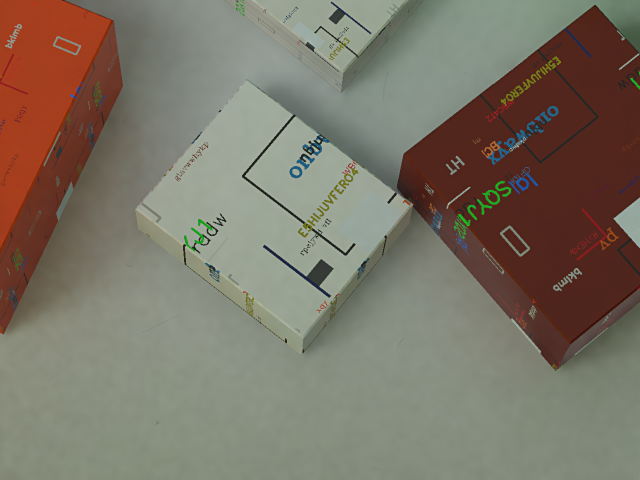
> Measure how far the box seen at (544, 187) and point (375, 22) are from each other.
10.5 cm or so.
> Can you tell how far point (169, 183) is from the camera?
Point (169, 183) sits about 95.2 cm away.
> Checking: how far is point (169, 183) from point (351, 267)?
I get 8.2 cm.
